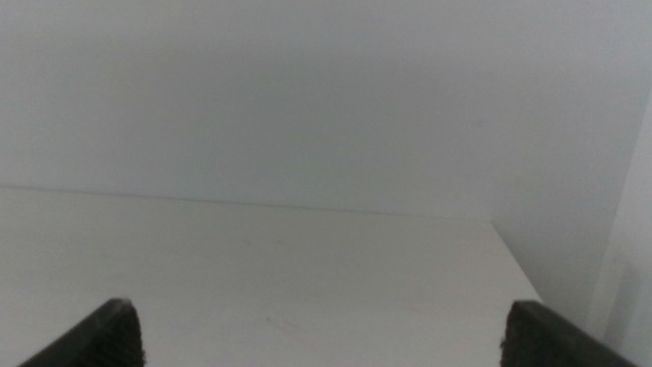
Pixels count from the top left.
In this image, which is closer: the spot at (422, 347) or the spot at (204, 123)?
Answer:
the spot at (422, 347)
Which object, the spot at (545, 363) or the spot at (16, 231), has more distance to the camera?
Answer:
the spot at (16, 231)
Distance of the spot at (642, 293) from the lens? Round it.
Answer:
approximately 24 inches
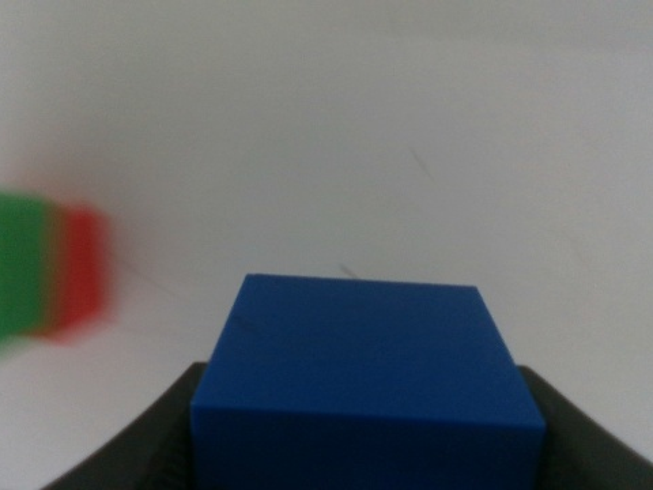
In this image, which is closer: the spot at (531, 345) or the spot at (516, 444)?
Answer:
the spot at (516, 444)
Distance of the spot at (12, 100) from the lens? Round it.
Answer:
approximately 11 inches
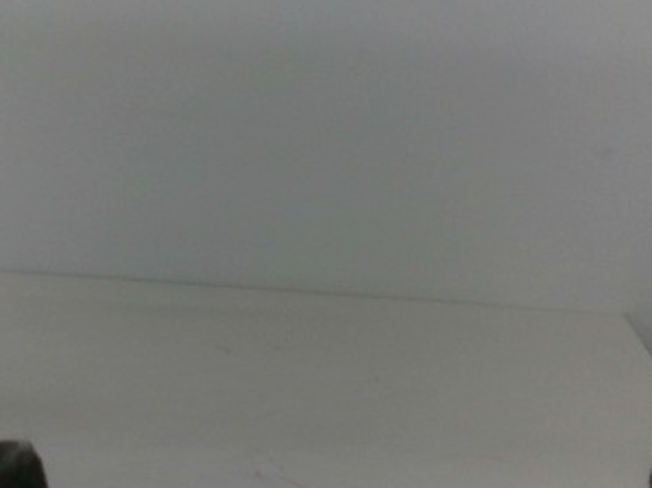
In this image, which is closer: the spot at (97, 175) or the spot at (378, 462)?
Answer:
the spot at (378, 462)
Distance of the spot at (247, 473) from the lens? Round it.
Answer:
approximately 18 inches
